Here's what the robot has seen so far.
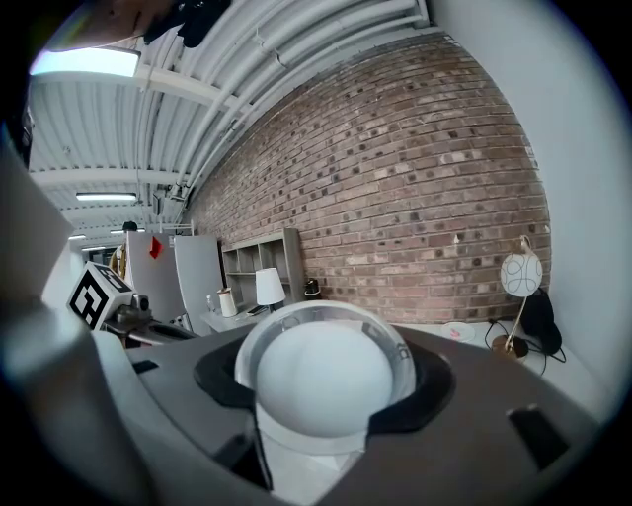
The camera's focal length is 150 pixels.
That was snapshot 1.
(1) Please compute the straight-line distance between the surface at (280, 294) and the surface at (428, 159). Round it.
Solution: roughly 39 inches
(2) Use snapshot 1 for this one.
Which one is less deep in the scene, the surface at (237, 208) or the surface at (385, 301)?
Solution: Looks like the surface at (385, 301).
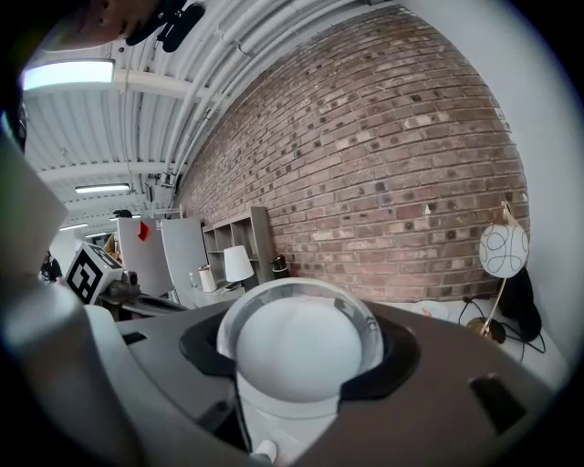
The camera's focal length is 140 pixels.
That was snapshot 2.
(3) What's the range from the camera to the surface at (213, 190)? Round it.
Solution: 56 inches from the camera.
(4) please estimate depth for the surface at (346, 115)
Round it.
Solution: The depth is 21 inches.
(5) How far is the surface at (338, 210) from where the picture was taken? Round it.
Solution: Somewhere near 25 inches.
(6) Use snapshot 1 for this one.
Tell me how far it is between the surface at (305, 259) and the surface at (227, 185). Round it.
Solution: Estimated: 55 inches.
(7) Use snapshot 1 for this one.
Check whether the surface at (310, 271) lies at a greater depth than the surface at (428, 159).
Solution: Yes.
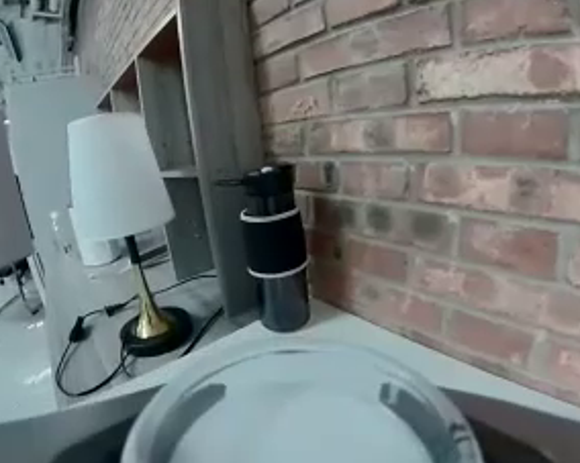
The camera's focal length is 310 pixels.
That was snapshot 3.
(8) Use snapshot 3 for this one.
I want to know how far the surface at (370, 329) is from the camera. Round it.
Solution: The depth is 18 inches.
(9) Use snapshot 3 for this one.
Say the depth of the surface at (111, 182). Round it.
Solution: 16 inches.
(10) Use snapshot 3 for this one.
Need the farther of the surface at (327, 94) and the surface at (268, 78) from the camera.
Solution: The surface at (268, 78).
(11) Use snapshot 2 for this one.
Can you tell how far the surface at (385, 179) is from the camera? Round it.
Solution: I'd say 19 inches.
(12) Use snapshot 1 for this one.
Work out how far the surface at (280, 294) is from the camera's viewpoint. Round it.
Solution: The depth is 30 inches.
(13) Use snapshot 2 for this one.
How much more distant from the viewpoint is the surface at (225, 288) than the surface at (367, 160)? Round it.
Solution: Roughly 21 inches farther from the camera.
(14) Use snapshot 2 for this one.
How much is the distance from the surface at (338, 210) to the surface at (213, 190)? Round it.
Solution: That's roughly 57 inches.
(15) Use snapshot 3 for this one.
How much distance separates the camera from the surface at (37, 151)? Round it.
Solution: 47 inches.
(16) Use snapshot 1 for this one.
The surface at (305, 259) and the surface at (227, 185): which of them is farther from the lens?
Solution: Farther: the surface at (227, 185)
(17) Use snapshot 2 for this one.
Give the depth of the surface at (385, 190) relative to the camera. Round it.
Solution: Maybe 20 inches.
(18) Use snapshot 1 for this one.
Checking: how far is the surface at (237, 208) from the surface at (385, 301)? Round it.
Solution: It's about 61 inches.
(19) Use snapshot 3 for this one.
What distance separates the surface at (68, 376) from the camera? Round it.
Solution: Approximately 16 inches.
